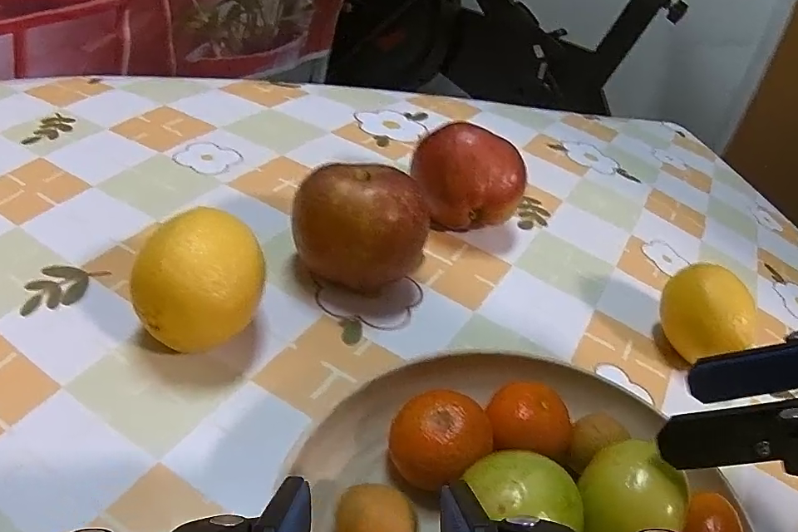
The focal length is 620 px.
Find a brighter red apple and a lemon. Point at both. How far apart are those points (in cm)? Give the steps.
Brighter red apple: pixel (469, 173), depth ≈ 33.6 cm
Lemon: pixel (197, 278), depth ≈ 22.9 cm
Difference across the image ≈ 13.9 cm
Depth difference = 33.6 − 22.9 = 10.7 cm
Straight-line distance = √(difference across the image² + depth difference²) = √(13.9² + 10.7²) = 17.5 cm
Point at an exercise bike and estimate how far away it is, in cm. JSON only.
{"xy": [405, 27], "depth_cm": 131.0}
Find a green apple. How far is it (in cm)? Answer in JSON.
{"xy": [510, 480], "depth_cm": 18.9}
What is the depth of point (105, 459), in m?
0.217
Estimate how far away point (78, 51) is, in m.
0.781
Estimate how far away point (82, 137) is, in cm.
37.1
